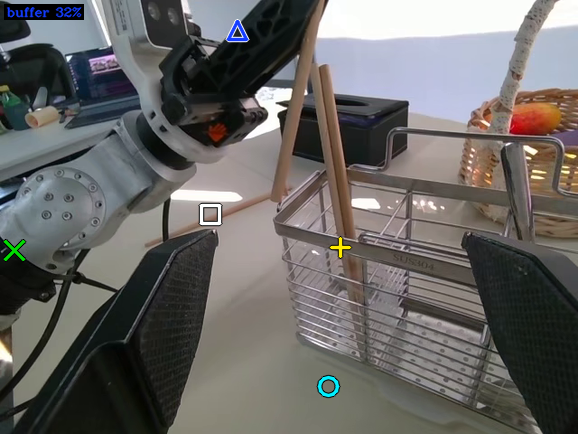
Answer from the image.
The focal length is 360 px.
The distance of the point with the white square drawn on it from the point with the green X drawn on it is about 327 mm.
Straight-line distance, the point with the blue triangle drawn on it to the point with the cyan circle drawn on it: 259 mm.
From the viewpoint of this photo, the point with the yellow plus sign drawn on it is 212 mm away.
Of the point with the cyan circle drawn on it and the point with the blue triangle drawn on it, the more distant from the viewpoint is the point with the cyan circle drawn on it.
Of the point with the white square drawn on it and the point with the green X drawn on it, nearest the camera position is the point with the green X drawn on it.
